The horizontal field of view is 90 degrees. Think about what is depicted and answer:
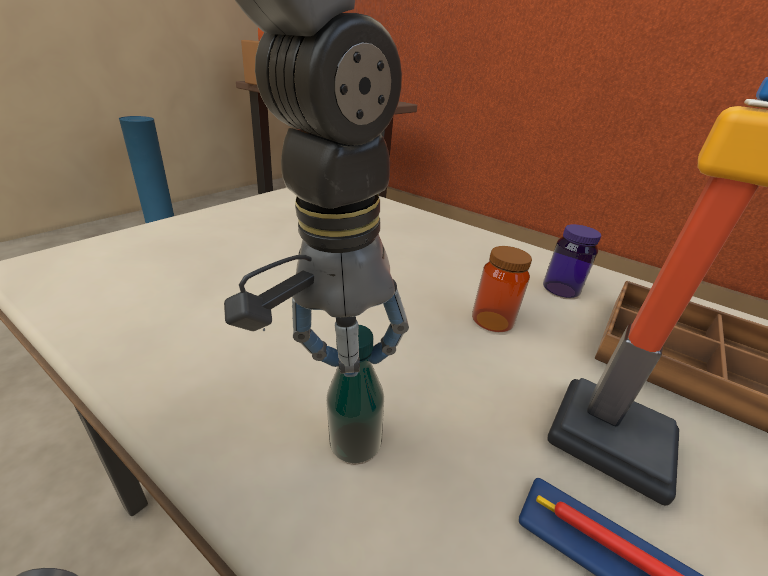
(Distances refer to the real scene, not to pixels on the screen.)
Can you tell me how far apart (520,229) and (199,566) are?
266.3 centimetres

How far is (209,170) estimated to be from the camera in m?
3.27

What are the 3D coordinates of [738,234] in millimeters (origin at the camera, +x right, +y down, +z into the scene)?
(2021, -305, 2198)

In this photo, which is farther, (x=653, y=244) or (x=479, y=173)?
(x=479, y=173)

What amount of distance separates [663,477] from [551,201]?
2610 mm

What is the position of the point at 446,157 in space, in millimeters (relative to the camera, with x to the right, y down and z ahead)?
(495, -1033, 3053)

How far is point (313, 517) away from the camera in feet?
1.21

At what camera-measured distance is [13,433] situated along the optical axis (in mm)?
1287

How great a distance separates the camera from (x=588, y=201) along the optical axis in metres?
2.58

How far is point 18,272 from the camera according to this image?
67.6 centimetres

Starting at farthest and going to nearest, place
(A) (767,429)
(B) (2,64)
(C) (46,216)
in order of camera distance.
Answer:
(C) (46,216), (B) (2,64), (A) (767,429)

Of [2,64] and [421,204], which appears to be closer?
[2,64]

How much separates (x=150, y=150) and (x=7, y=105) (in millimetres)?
737

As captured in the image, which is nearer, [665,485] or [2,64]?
[665,485]

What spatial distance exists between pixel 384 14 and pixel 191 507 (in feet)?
11.18

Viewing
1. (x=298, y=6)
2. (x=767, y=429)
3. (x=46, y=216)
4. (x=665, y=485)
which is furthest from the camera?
(x=46, y=216)

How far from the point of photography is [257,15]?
19.7 centimetres

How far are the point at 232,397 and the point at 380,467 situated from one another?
205 mm

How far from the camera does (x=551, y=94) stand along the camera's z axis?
2.47m

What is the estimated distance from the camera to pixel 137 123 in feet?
7.34

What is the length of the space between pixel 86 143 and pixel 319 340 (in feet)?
9.95

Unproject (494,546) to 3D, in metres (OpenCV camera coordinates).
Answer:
(0.103, 0.242, 0.361)

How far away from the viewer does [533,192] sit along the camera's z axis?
2.77 metres
